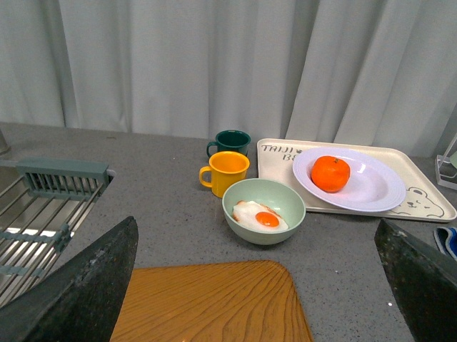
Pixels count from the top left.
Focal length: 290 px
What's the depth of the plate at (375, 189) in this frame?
61.1 cm.
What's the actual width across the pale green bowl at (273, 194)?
13.0 cm.
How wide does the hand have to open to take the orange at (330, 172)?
7.2 cm.
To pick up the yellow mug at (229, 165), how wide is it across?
9.1 cm.
